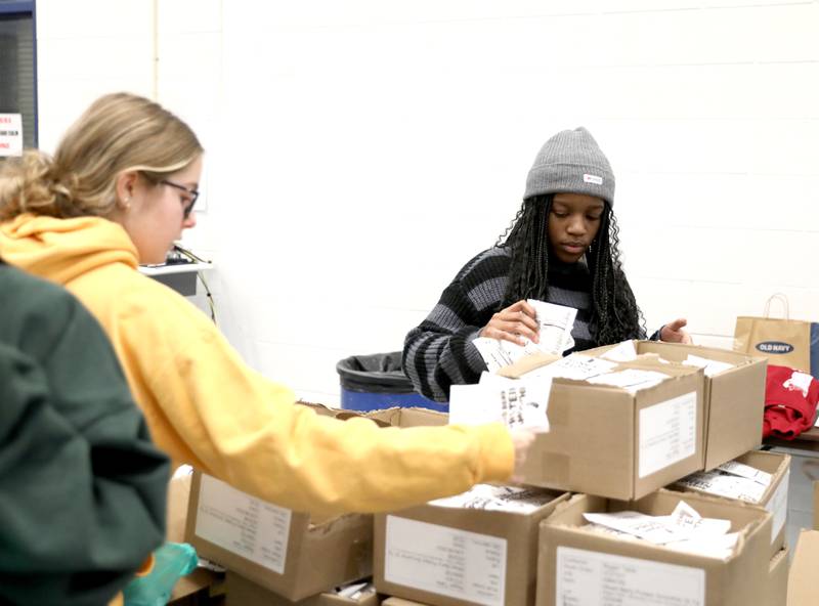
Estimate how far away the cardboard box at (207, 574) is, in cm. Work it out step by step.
Opposite edges: (190, 468), (193, 605)
Actual size ~ 25.5 cm
Apparent size = sqrt((193 - 190)**2 + (605 - 468)**2) = 137 px
Focal length ~ 930 px
Depth = focal length * actual size / apparent size = 930 * 25.5 / 137 = 173.1 cm
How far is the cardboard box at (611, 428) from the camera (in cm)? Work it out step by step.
Opposite edges: (519, 468), (703, 467)
Actual size ~ 28.2 cm
Apparent size = sqrt((703 - 519)**2 + (468 - 467)**2) = 184 px
Depth = focal length * actual size / apparent size = 930 * 28.2 / 184 = 142.5 cm
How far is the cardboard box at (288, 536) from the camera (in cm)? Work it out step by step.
Opposite edges: (186, 522), (372, 568)
Actual size ~ 31.1 cm
Apparent size = sqrt((372 - 186)**2 + (568 - 522)**2) = 192 px
Depth = focal length * actual size / apparent size = 930 * 31.1 / 192 = 150.6 cm
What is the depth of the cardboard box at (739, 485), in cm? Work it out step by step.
Opposite edges: (668, 488), (789, 488)
Actual size ~ 21.8 cm
Apparent size = 789 - 668 = 121 px
Depth = focal length * actual size / apparent size = 930 * 21.8 / 121 = 167.6 cm
